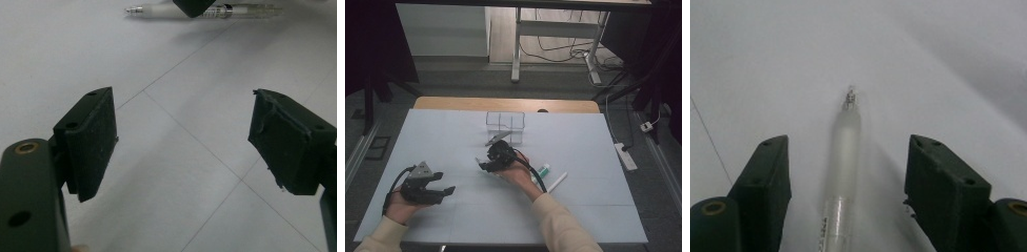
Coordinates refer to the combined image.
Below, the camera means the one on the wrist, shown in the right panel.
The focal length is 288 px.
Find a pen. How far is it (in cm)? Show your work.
Pixel: (840, 182)
Edge pixels: (824, 192), (854, 195)
Size in pixels = √((854 - 824)² + (195 - 192)²) = 30 px
Real size ≈ 1.3 cm
Depth = focal length × real size / size in pixels = 288 × 1.3 / 30 = 12.5 cm
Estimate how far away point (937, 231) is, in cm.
7.9
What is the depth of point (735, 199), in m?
0.07
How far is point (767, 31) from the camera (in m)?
0.17
